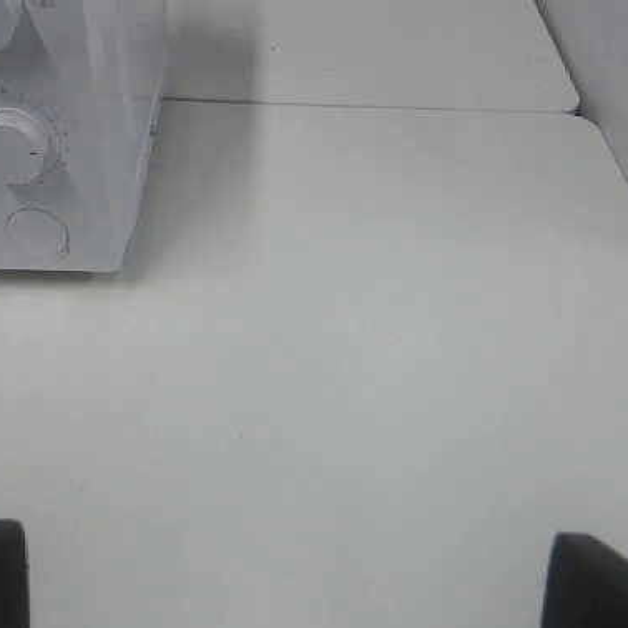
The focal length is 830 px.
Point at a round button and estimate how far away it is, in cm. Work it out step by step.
Position in the image: (35, 231)
Opposite edges: (7, 234), (67, 234)
Size in pixels = 67 - 7 = 60 px
Real size ≈ 3.5 cm
Distance from the camera = focal length × real size / size in pixels = 830 × 3.5 / 60 = 48.4 cm
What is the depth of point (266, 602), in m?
0.380
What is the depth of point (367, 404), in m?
0.467
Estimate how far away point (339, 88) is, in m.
0.716
